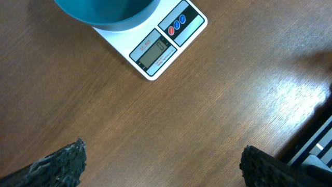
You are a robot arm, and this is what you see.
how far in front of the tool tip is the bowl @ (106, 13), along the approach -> About 269 mm.
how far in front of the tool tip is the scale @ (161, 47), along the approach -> About 232 mm.
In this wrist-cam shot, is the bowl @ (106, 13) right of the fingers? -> No.
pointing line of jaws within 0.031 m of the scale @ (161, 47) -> Yes.
